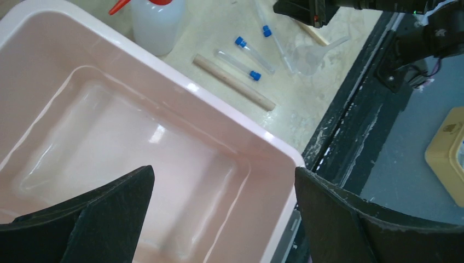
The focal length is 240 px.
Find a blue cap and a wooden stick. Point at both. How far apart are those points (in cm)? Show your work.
Blue cap: at (241, 42), depth ≈ 38.6 cm
Wooden stick: at (203, 63), depth ≈ 36.2 cm
Offset in the image plane ≈ 7.1 cm
Depth offset = 38.6 − 36.2 = 2.4 cm
Distance = √(offset in the image plane² + depth offset²) = √(7.1² + 2.4²) = 7.5 cm
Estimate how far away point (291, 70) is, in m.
0.43
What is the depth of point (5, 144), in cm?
23.1
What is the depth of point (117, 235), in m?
0.10
